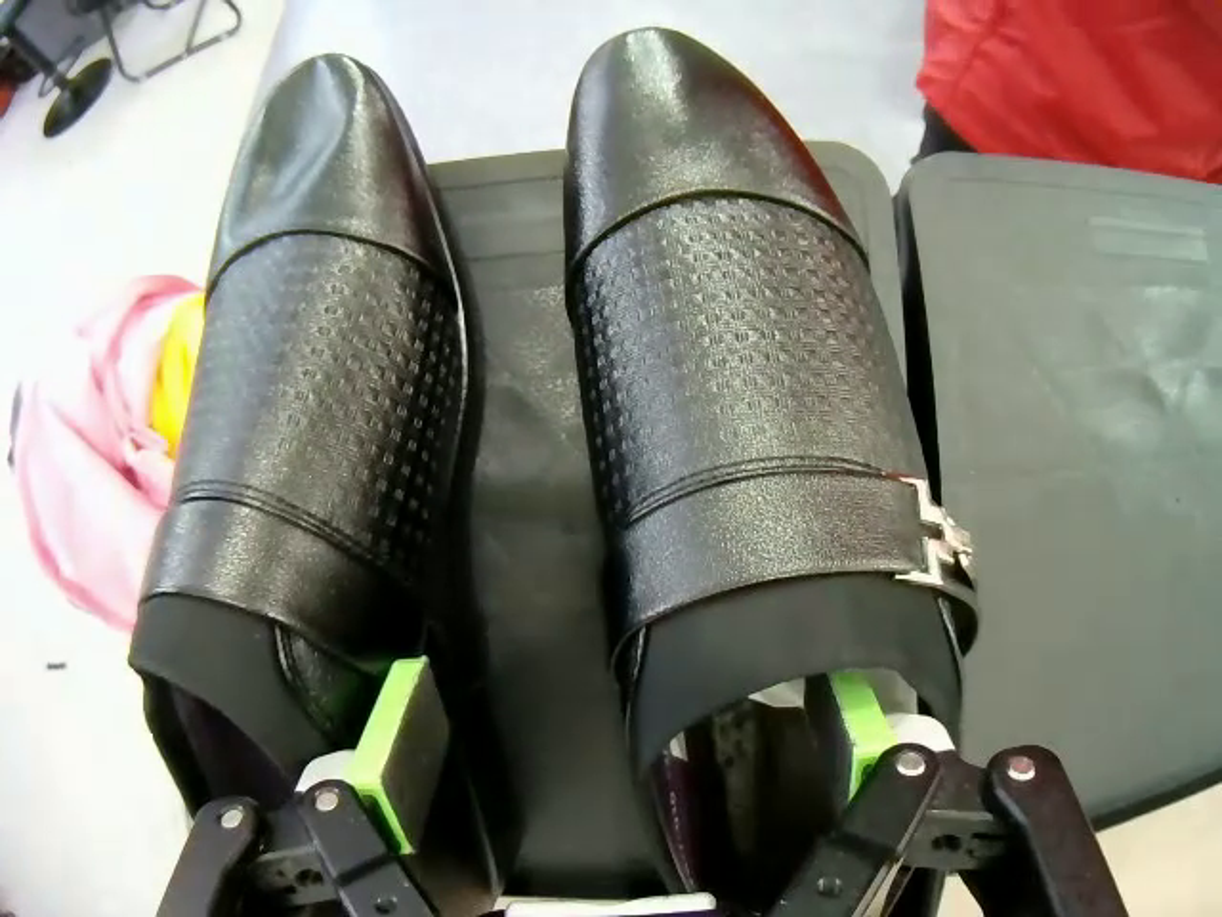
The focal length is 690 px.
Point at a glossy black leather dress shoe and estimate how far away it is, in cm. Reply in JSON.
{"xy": [753, 430], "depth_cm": 13.1}
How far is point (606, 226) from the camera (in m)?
0.159
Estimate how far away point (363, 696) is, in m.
0.134
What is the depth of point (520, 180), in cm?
20.8
